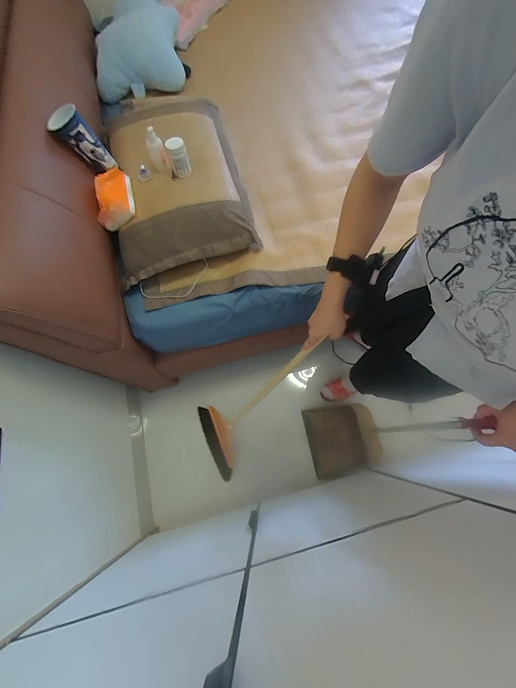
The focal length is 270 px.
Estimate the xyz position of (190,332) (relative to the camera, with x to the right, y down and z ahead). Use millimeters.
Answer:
(-216, -38, 857)

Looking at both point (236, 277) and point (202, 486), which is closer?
point (236, 277)

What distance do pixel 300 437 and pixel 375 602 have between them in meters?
1.200

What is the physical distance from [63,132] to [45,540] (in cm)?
113.0

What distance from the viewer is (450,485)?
589mm

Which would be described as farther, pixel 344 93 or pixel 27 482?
pixel 344 93

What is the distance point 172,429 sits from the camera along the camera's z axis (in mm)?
1179

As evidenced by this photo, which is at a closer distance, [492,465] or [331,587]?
[331,587]

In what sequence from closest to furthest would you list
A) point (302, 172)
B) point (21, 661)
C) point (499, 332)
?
point (499, 332), point (21, 661), point (302, 172)

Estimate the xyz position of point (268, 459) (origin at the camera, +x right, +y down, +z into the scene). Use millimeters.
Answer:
(55, 603, 1408)

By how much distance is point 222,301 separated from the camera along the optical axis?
31.43 inches

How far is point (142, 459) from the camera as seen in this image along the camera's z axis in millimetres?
1093

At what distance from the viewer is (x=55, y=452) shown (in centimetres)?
88.0

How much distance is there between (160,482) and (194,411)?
0.314 m

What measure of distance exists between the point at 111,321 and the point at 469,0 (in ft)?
2.587

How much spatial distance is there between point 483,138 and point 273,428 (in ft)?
4.741

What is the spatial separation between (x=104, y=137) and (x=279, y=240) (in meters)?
0.727

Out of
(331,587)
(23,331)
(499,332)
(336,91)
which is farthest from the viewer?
(336,91)

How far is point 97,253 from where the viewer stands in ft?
2.439

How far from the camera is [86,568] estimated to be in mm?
835

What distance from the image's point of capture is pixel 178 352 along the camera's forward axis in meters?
0.973

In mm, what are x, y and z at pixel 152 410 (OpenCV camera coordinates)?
(-451, 284, 1152)

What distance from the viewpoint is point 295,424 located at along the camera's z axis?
1.525m
